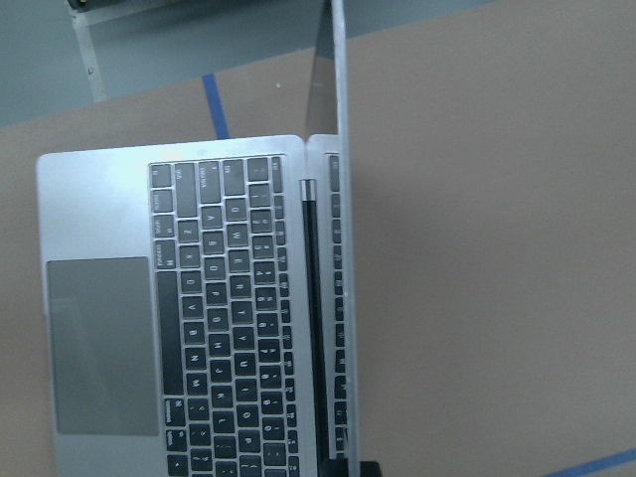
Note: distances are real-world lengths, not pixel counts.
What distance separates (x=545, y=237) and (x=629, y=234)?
0.073 meters

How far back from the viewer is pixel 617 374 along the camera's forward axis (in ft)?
1.282

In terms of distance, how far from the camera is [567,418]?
391mm

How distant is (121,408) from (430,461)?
256mm

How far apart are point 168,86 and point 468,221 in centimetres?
27.4

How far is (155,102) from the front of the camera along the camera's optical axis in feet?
1.250

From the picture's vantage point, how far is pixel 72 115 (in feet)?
1.245

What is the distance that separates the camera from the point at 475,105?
387mm

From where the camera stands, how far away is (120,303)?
35.5cm

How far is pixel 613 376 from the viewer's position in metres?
0.391

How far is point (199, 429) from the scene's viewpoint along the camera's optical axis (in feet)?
1.109

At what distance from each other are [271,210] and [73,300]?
180 mm

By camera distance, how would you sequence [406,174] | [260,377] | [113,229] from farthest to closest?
[406,174] → [113,229] → [260,377]

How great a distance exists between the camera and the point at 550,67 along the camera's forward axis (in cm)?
38.7

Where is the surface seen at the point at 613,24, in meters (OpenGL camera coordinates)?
(0.251, 0.183, -0.388)

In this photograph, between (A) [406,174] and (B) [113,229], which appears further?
(A) [406,174]

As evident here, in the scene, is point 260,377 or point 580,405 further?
point 580,405

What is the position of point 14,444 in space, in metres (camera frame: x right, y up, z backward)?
(-0.250, -0.168, -0.377)

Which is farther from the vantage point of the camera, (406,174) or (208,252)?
(406,174)

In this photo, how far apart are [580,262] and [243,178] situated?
0.947 feet

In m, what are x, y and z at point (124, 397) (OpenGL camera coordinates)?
(-0.150, -0.122, -0.357)

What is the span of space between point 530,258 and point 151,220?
0.309m

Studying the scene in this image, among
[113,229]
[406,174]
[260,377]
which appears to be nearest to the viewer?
[260,377]
